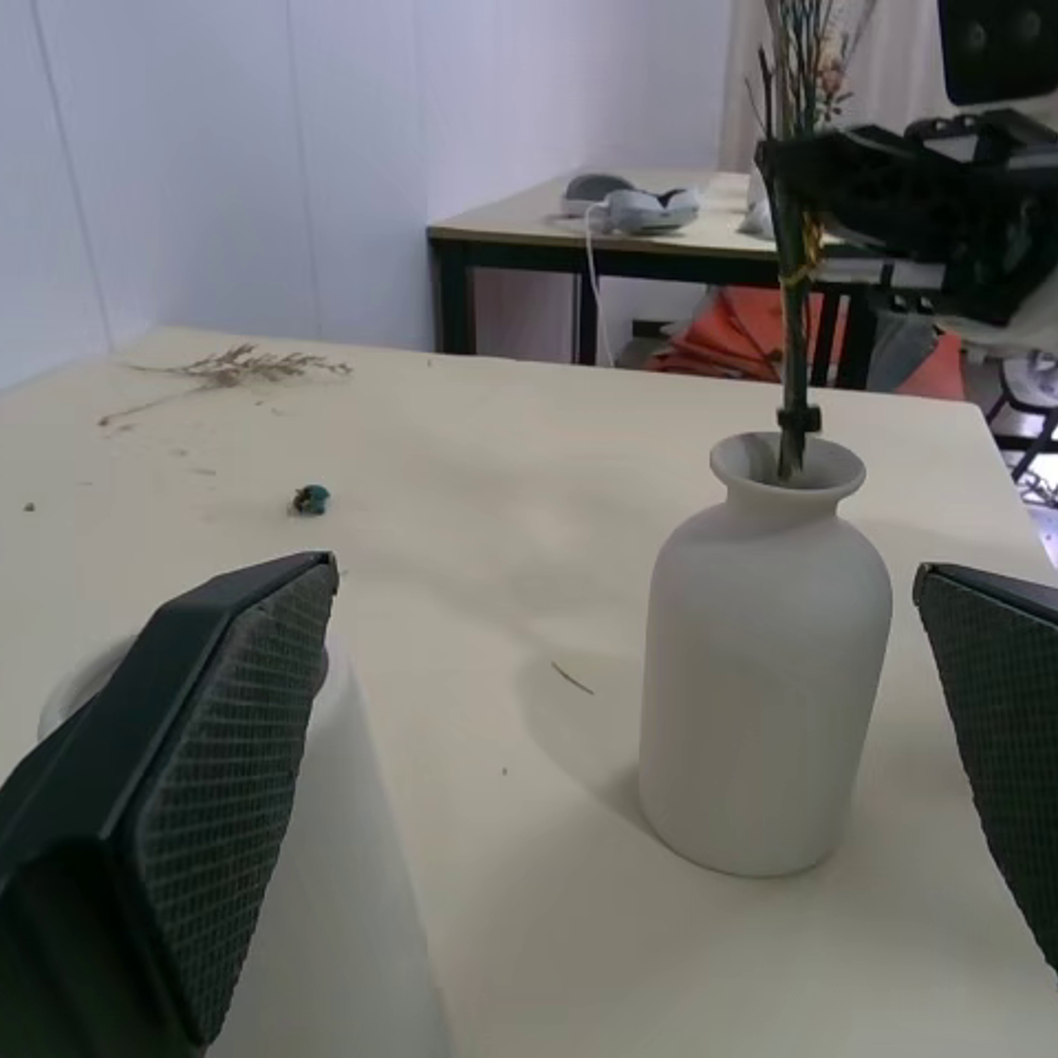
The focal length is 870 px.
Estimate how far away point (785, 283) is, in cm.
24.6
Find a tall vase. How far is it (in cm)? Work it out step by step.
Location: (772, 594)
Edges: (645, 644), (880, 667)
Size in pixels = √((880 − 645)² + (667 − 644)²) = 236 px
True size ≈ 6.9 cm
Distance = focal length × true size ÷ size in pixels = 870 × 6.9 ÷ 236 = 25.4 cm
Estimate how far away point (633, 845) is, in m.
0.290
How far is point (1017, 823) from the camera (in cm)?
8.0
